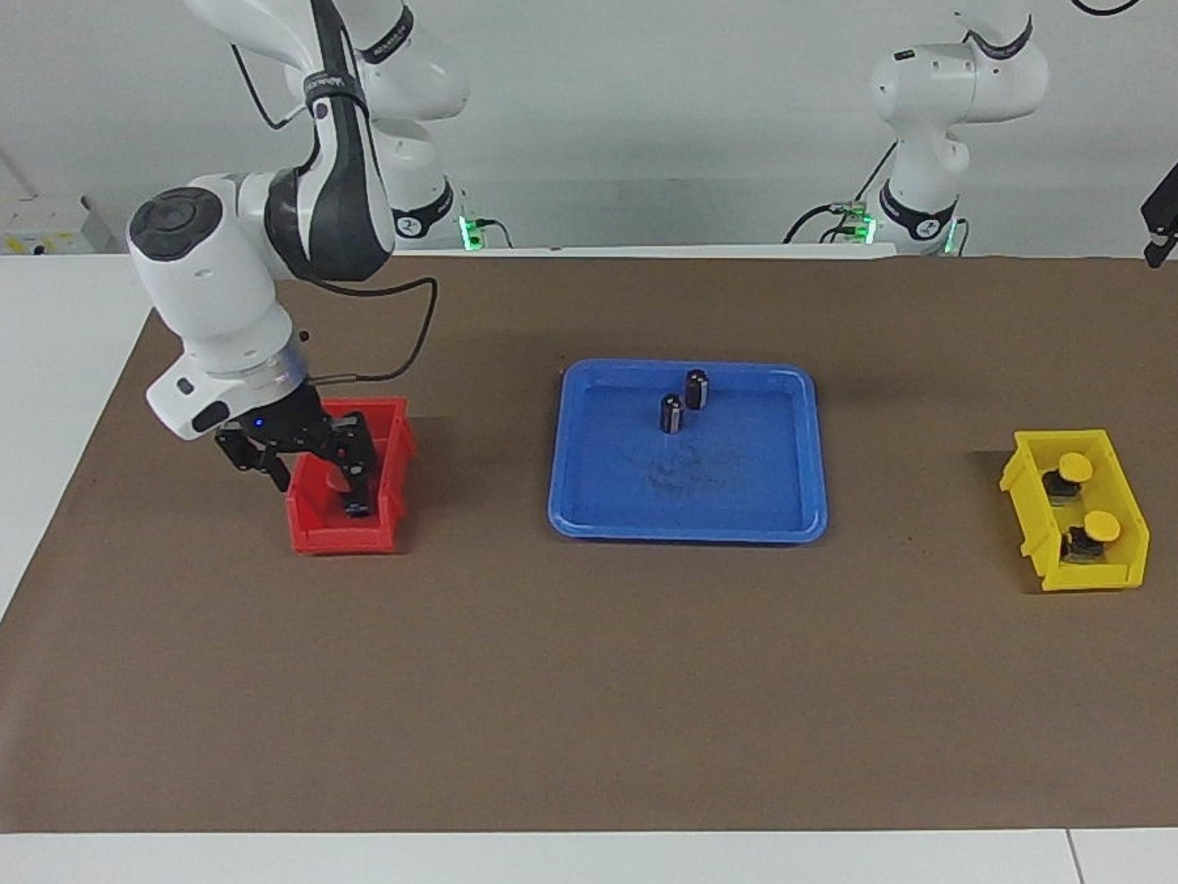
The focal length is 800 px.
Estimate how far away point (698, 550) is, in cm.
96.0
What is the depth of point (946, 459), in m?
1.038
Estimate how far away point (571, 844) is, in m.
0.774
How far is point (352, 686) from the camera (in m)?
0.857
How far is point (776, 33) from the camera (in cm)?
161.6
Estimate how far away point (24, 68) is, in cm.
160.6
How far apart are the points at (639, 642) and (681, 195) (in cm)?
131.1
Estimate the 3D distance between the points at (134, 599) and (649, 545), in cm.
58.6
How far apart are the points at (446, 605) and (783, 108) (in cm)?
132.7
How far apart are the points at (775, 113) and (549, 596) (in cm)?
126.9
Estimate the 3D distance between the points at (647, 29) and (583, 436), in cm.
97.3
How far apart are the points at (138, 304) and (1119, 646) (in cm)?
136.5
